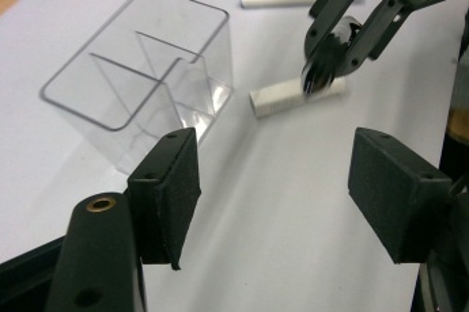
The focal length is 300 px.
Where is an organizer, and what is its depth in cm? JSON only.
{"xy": [140, 86], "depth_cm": 20.0}
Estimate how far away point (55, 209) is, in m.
0.248
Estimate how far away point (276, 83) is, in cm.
30.2
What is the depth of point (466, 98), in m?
1.138
